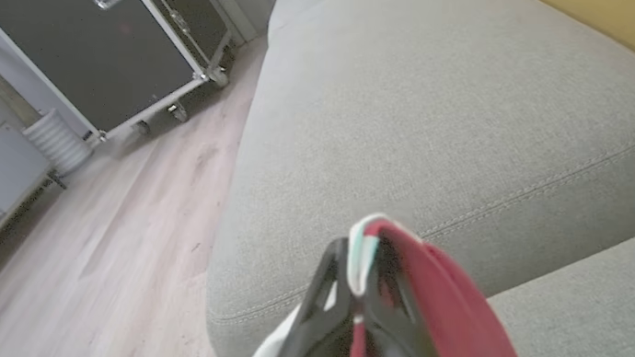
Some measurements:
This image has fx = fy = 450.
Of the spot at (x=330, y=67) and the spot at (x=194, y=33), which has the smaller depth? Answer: the spot at (x=330, y=67)
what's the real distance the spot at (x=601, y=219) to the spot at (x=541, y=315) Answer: around 0.17 meters
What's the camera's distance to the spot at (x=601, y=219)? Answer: around 0.37 meters
